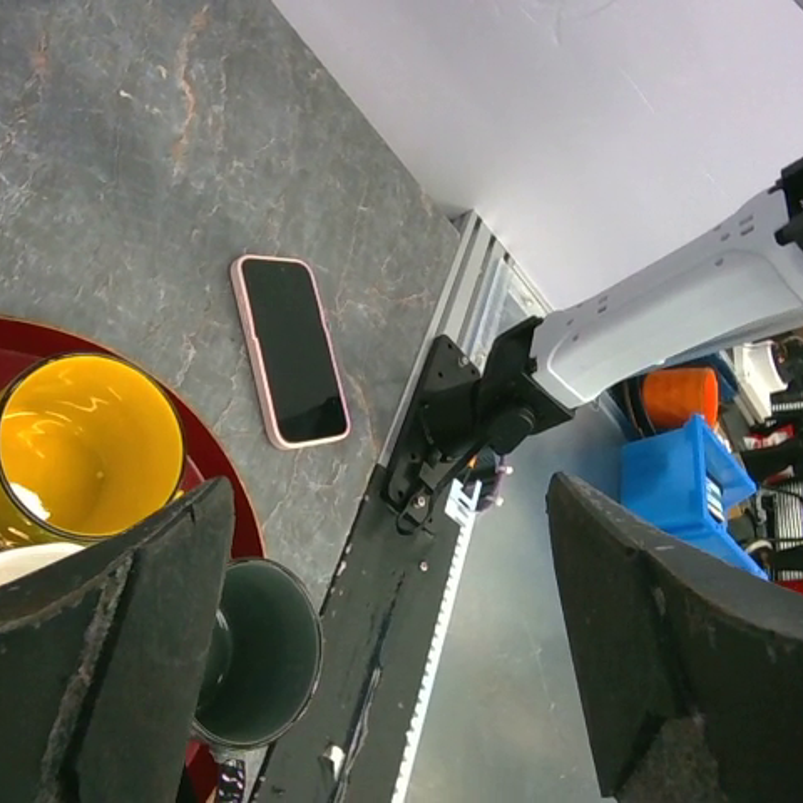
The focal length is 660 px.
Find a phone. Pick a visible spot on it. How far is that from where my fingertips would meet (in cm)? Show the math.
Where the fingertips would meet: pixel (388, 485), depth ~ 14.9 cm
Phone: pixel (290, 350), depth ~ 50.5 cm
Ahead = object depth - fingertip depth = 50.5 - 14.9 = 35.6 cm
Right of the fingertips ~ -8.0 cm
Down from the fingertips ~ -6.0 cm
Straight-line distance = sqrt(ahead**2 + right**2 + down**2) = sqrt(35.6**2 + (-8.0)**2 + (-6.0)**2) = 37.0 cm
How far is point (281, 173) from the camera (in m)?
0.56
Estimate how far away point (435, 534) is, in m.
0.58
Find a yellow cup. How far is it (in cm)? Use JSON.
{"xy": [71, 454], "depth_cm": 36.3}
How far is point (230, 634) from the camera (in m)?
0.40
